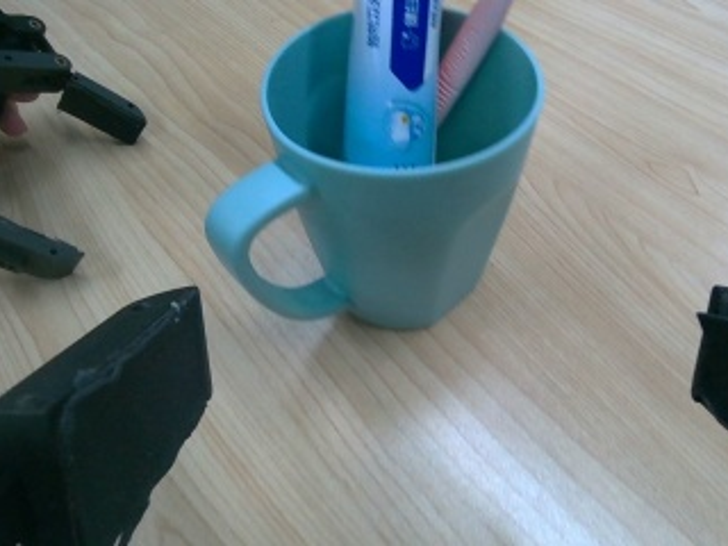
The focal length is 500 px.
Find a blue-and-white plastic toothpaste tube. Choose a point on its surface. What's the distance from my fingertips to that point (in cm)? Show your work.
Where the fingertips would meet: pixel (445, 301), depth ≈ 11.2 cm
Blue-and-white plastic toothpaste tube: pixel (394, 37), depth ≈ 14.4 cm
Ahead = object depth - fingertip depth = 14.4 - 11.2 = 3.2 cm
Right of the fingertips ≈ -1.2 cm
Down from the fingertips ≈ -7.5 cm
Distance = √(ahead² + right² + down²) = √(3.2² + (-1.2)² + (-7.5)²) = 8.2 cm
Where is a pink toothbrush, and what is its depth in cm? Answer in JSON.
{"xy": [478, 30], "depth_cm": 16.5}
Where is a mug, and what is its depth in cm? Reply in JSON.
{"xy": [401, 224], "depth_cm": 14.5}
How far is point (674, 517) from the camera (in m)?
0.172
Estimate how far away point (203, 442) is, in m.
0.188
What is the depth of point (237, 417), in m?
0.194
